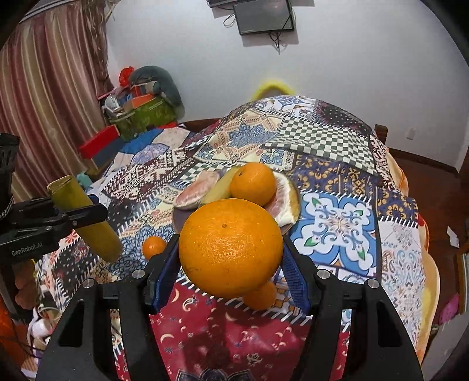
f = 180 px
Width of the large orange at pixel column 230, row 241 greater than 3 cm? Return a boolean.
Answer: true
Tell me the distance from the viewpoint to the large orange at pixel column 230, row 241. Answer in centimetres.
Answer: 8.9
